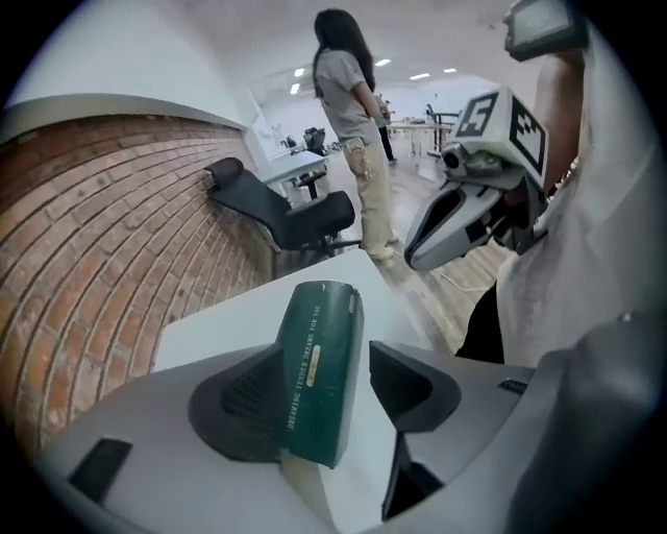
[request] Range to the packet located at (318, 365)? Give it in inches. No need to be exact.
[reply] Close to 5 in.
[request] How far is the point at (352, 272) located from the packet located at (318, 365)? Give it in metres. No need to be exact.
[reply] Close to 0.18 m.
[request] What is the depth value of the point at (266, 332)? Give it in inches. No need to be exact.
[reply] Depth: 10 in.
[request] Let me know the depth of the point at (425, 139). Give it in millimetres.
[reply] That's 2585 mm.
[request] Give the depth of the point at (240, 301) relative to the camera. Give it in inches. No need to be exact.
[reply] About 12 in from the camera.
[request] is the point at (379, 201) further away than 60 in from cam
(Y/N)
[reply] N.
